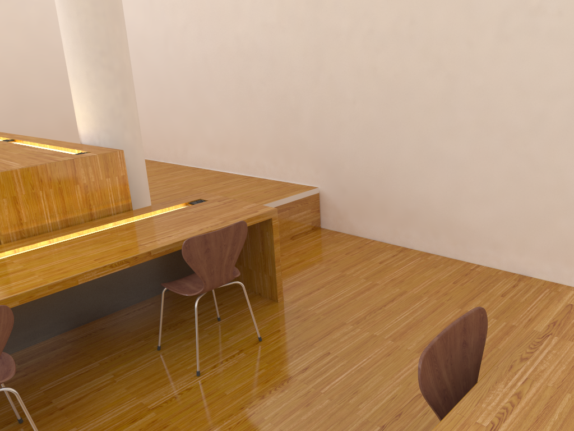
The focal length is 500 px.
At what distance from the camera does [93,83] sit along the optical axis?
3330mm

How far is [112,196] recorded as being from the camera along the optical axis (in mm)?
3049

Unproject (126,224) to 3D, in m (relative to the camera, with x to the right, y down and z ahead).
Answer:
(-0.91, 0.05, 2.84)

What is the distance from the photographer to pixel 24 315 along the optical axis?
2739 millimetres

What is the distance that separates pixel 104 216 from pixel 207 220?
691mm

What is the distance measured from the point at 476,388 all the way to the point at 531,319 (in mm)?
1721

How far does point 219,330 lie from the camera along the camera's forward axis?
2828mm

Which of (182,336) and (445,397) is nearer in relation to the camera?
(445,397)

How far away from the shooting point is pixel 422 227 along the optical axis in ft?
12.3

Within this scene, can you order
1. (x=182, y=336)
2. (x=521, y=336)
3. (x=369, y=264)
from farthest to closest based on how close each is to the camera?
(x=369, y=264) → (x=182, y=336) → (x=521, y=336)

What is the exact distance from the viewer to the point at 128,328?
115 inches

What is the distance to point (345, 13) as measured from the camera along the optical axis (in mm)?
3776

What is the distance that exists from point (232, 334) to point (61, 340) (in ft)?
3.20

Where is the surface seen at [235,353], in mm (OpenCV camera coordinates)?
(-267, 719, 2588)

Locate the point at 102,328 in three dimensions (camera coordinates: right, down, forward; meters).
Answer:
(-1.09, 0.67, 2.94)

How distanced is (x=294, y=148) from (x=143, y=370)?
8.42 ft

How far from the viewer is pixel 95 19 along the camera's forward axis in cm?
323

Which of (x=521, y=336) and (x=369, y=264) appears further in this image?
(x=369, y=264)

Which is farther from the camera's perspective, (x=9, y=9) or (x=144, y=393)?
(x=9, y=9)

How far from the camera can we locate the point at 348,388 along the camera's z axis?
226 cm

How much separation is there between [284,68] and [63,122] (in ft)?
11.2

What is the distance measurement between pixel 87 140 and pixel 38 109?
3.18m

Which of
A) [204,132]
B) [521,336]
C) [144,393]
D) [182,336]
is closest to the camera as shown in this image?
[521,336]
